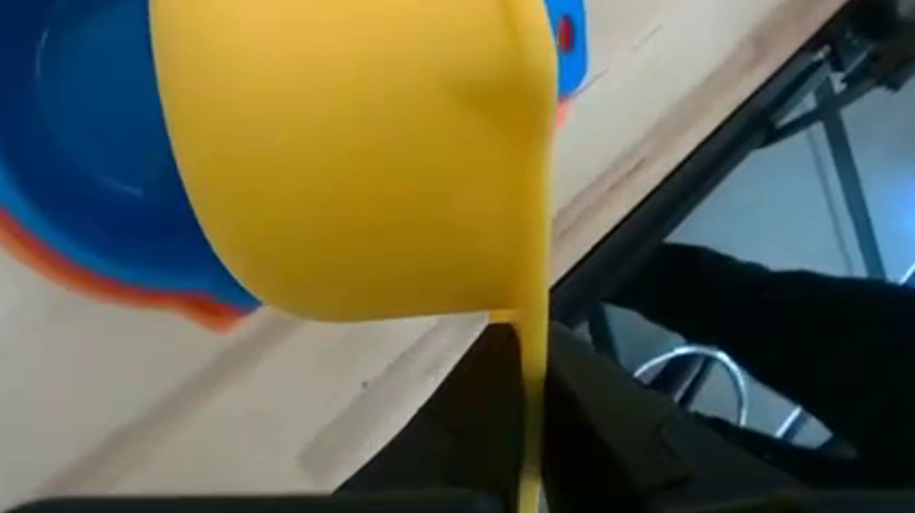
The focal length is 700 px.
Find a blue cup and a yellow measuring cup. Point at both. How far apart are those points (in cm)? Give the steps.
Blue cup: pixel (55, 76), depth ≈ 12.3 cm
Yellow measuring cup: pixel (346, 76), depth ≈ 7.3 cm
Difference in the image plane ≈ 6.1 cm
Depth difference = 12.3 − 7.3 = 5.0 cm
Total distance = √(difference in the image plane² + depth difference²) = √(6.1² + 5.0²) = 7.9 cm
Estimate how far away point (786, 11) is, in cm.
29.9
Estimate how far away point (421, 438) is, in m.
0.069
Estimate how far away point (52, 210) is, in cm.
12.0
